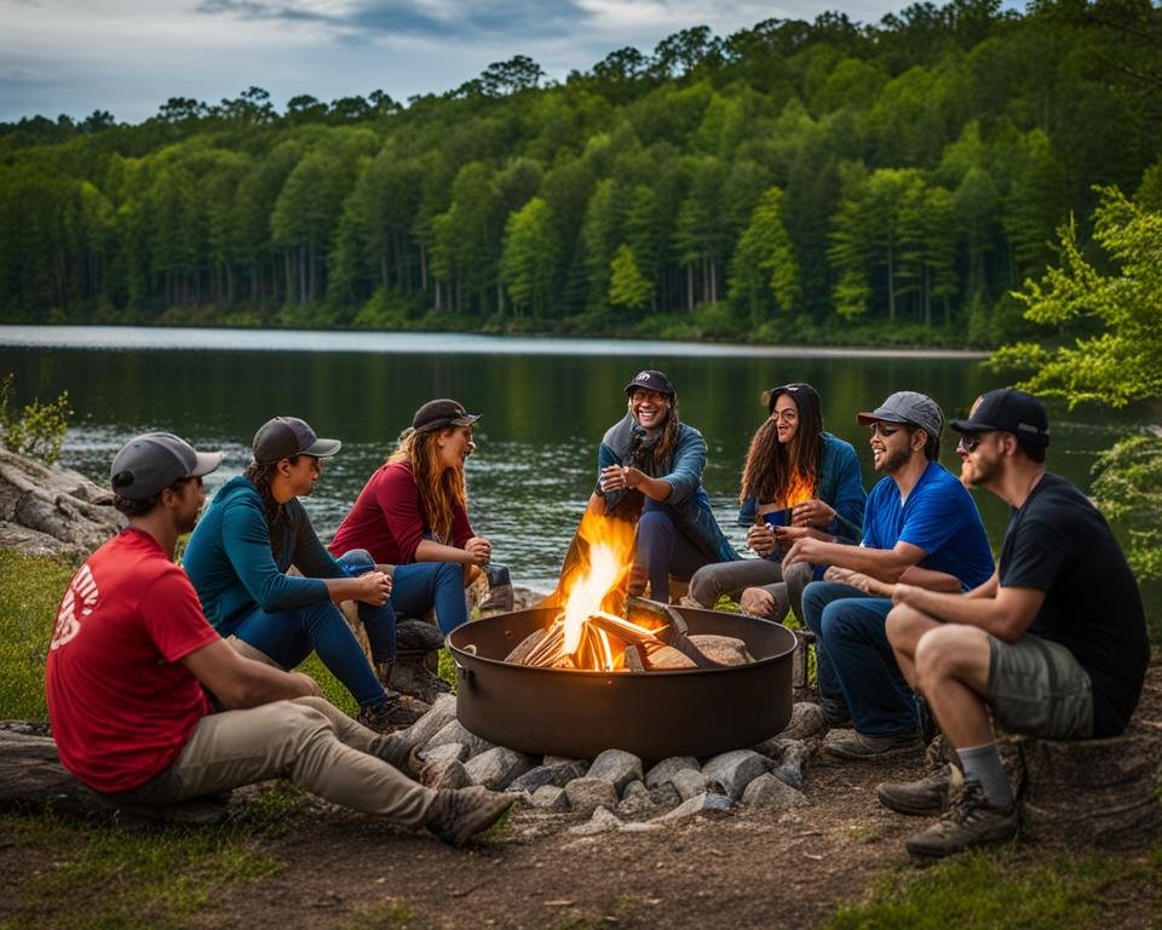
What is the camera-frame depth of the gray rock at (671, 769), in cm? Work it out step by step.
Opposite edges: (645, 782), (696, 759)
Real span across the view ≈ 27.4 cm
Span in pixels = √((696 - 645)² + (782 - 759)²) = 56 px
Focal length ≈ 1280 px
Depth = focal length · real span / span in pixels = 1280 · 27.4 / 56 = 626.3 cm
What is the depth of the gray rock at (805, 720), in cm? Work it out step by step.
Opposite edges: (779, 736), (820, 706)
Real span across the view ≈ 28.2 cm
Span in pixels = √((820 - 779)² + (736 - 706)²) = 51 px
Depth = focal length · real span / span in pixels = 1280 · 28.2 / 51 = 707.8 cm
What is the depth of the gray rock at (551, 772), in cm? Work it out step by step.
Opposite edges: (508, 789), (586, 765)
Real span across the view ≈ 40.1 cm
Span in pixels = √((586 - 508)² + (789 - 765)²) = 82 px
Depth = focal length · real span / span in pixels = 1280 · 40.1 / 82 = 626.0 cm
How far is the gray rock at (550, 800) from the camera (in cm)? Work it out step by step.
Opposite edges: (529, 798), (566, 798)
Real span across the view ≈ 17.6 cm
Span in pixels = 566 - 529 = 37 px
Depth = focal length · real span / span in pixels = 1280 · 17.6 / 37 = 608.9 cm
